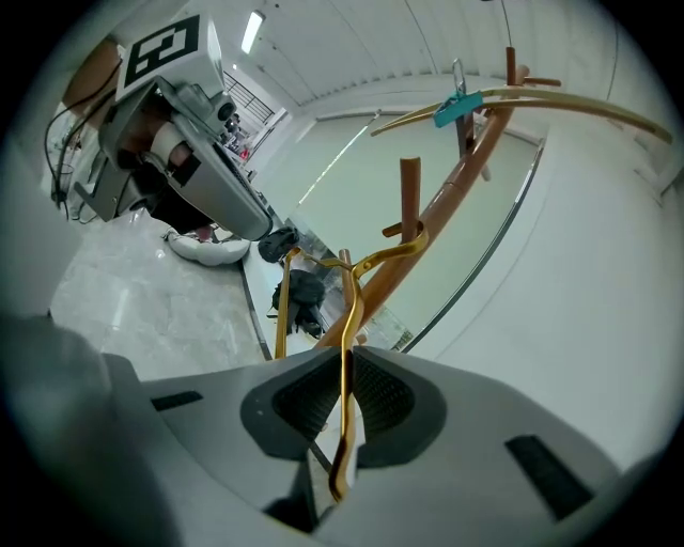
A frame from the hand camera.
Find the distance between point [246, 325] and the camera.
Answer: approximately 1.22 m
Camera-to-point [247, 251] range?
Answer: approximately 1.71 m
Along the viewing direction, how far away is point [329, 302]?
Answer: approximately 1.39 m
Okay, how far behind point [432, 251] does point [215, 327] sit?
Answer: approximately 0.15 m
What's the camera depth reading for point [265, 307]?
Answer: approximately 1.25 m
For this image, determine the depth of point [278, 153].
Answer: approximately 2.70 m
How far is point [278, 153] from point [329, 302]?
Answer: approximately 3.19 m
